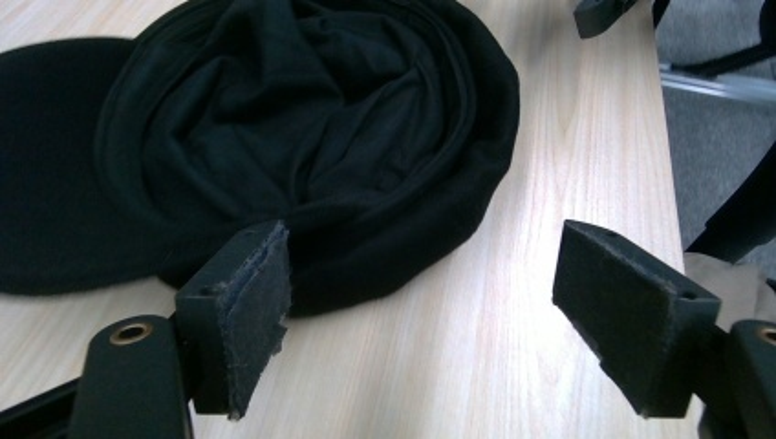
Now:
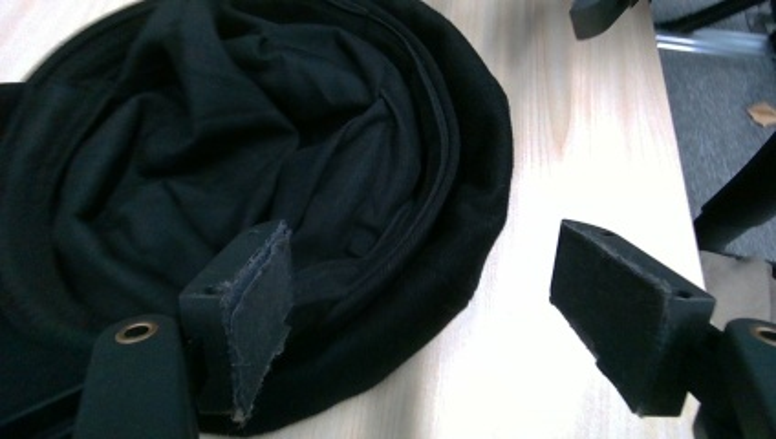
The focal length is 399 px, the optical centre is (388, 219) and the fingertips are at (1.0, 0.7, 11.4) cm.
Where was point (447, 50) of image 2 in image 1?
[472, 37]
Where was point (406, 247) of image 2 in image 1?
[426, 175]
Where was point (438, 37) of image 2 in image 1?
[465, 27]
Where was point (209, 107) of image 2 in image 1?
[278, 63]
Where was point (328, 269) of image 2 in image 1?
[361, 192]
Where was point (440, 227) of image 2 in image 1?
[455, 167]
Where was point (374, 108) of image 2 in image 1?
[409, 74]
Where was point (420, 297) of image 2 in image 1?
[435, 213]
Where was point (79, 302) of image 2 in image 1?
[155, 205]
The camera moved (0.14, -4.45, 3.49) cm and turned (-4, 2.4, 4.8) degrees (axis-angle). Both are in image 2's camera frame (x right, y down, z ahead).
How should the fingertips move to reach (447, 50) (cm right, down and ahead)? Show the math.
Same point in image 1: (472, 37)
Lens distortion: small
With the camera's turn undone = (472, 37) rotated by (4, -2.4, -4.8) degrees = (440, -2)
Disparity in y = -2 − 50 = -52 px
Pixels from centre = -2 − 219 = -221 px
Depth = (focal length × move down − pixels from centre × move ahead) ÷ disparity = (399 × (-4.45) − (-221) × 3.49) ÷ (-52) = (-1775.55 − (-771.29)) ÷ (-52) = -1004.26 ÷ (-52) = 19.3 cm
Right of the camera = (x − centre x) × depth ÷ focal length = (447 − 388) × 19.3 ÷ 399 = 2.9 cm
Down from the camera = (y − centre y) × depth ÷ focal length = (50 − 219) × 19.3 ÷ 399 = -8.2 cm
Offset = (right, down, depth) − fingertips = (2.9, -8.2, 19.3) − (1.0, 0.7, 11.4) = (1.9, -8.9, 7.9) cm
If I closed now, would that point be between the fingertips? no
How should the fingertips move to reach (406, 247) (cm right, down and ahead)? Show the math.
Same point in image 1: (426, 175)
Lens distortion: small
With the camera's turn undone = (426, 175) rotated by (4, -2.4, -4.8) degrees = (405, 144)
Disparity in y = 144 − 247 = -103 px
Pixels from centre = 144 − 219 = -75 px
Depth = (focal length × move down − pixels from centre × move ahead) ÷ disparity = (399 × (-4.45) − (-75) × 3.49) ÷ (-103) = (-1775.55 − (-261.75)) ÷ (-103) = -1513.8 ÷ (-103) = 14.7 cm
Right of the camera = (x − centre x) × depth ÷ focal length = (406 − 388) × 14.7 ÷ 399 = 0.7 cm
Down from the camera = (y − centre y) × depth ÷ focal length = (247 − 219) × 14.7 ÷ 399 = 1.0 cm
Offset = (right, down, depth) − fingertips = (0.7, 1.0, 14.7) − (1.0, 0.7, 11.4) = (-0.3, 0.3, 3.3) cm
If I closed now, would that point be between the fingertips? no
